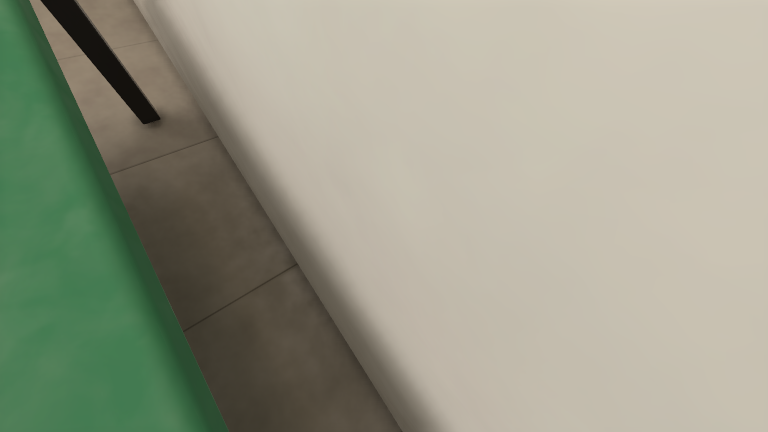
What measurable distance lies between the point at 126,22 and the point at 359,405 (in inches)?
70.99

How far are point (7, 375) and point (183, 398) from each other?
77mm

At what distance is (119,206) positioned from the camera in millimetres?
188

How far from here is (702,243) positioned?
0.136ft

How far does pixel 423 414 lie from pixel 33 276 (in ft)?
1.19

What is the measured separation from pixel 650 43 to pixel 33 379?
24.3cm

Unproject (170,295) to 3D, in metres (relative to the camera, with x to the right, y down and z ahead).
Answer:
(-0.622, 0.232, 0.793)

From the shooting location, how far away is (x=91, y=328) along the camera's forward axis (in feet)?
0.46

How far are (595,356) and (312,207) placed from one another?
23.5cm

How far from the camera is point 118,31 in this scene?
1171 millimetres

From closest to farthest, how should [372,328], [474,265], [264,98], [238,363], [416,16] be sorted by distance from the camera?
[416,16] < [474,265] < [264,98] < [372,328] < [238,363]

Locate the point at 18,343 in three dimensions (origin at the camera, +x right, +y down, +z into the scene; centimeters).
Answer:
(-17.9, 6.2, 13.3)

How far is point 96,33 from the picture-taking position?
742 mm

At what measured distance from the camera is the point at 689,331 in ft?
0.16

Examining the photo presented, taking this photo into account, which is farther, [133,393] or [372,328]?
[372,328]

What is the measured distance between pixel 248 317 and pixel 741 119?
3.103 feet

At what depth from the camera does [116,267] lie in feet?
0.51

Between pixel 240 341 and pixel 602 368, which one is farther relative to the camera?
pixel 240 341

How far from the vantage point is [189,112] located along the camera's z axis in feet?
3.50

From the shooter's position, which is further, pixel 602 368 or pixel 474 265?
pixel 474 265

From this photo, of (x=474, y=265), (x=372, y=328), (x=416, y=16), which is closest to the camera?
(x=416, y=16)

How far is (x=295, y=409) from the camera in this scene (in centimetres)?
73.5

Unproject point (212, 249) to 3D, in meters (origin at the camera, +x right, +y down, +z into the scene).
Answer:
(-0.547, 0.107, 0.868)
